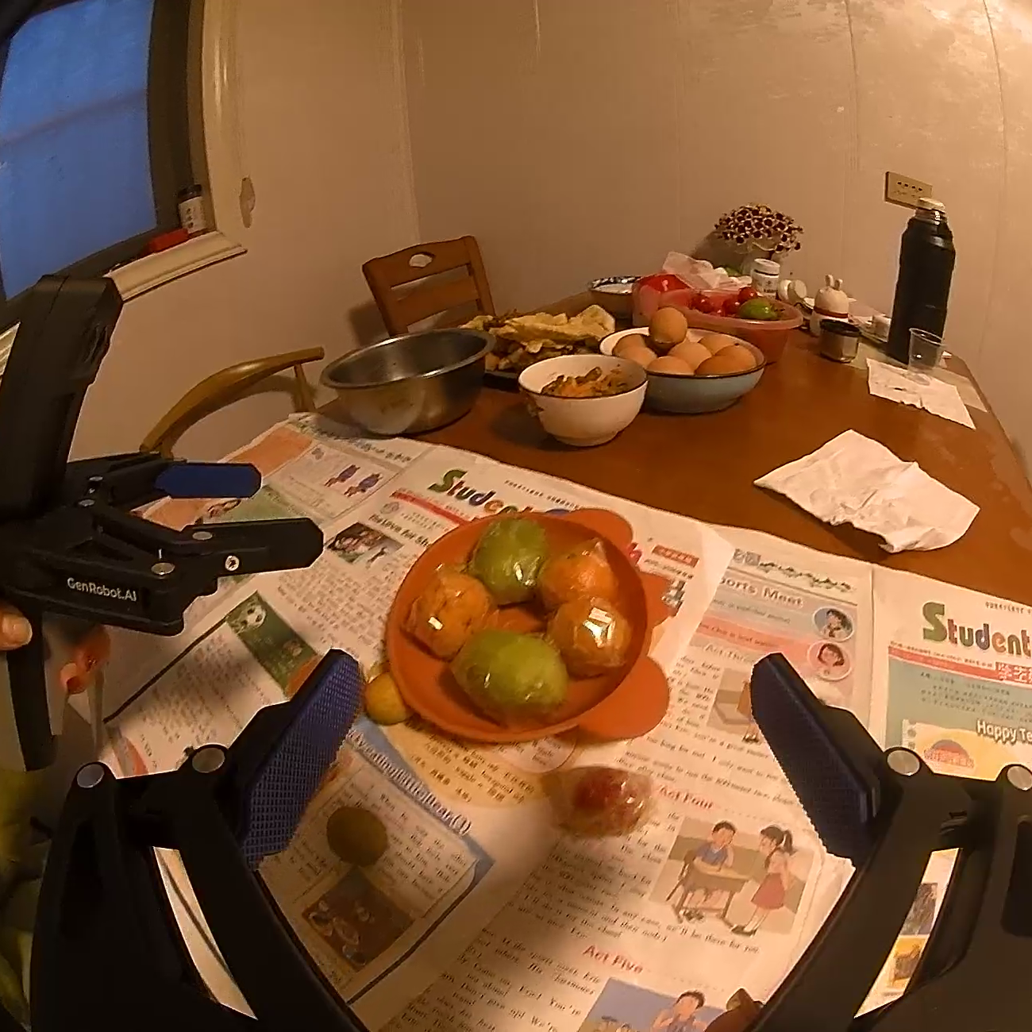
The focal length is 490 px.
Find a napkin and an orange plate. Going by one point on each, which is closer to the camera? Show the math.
Napkin: pixel (853, 482), depth ~ 35.9 cm
Orange plate: pixel (624, 703), depth ~ 19.5 cm
Comparison: 19.5 < 35.9
Answer: orange plate
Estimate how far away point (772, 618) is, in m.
0.257
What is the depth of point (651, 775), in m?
0.191
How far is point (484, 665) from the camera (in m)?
0.200
